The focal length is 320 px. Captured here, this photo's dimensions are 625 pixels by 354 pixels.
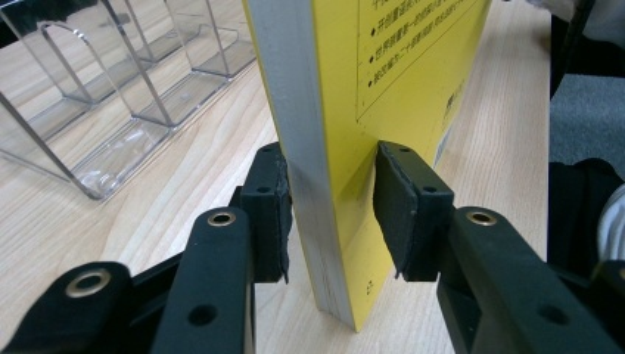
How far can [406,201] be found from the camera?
0.259 feet

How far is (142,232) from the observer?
20.4 cm

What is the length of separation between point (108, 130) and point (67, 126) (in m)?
0.042

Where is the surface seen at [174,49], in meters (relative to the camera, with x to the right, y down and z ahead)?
(-0.157, -0.146, 0.363)

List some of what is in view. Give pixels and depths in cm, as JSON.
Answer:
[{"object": "yellow cover", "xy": [398, 89], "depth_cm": 10.7}]

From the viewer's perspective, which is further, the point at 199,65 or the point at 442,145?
the point at 199,65

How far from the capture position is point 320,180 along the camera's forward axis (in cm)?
8.7

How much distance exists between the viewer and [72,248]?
0.653ft

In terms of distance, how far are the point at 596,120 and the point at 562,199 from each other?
3.737 feet

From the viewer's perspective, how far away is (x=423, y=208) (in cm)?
7.4

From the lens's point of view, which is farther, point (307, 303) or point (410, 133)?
point (307, 303)

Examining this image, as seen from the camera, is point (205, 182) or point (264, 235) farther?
point (205, 182)

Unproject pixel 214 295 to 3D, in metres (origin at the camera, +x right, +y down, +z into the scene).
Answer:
(-0.016, 0.019, 0.052)

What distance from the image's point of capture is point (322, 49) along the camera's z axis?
64 millimetres

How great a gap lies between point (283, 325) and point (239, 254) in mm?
117

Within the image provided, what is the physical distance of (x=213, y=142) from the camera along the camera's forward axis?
0.844ft

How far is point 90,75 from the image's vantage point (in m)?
0.335

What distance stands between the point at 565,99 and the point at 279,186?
149.9cm
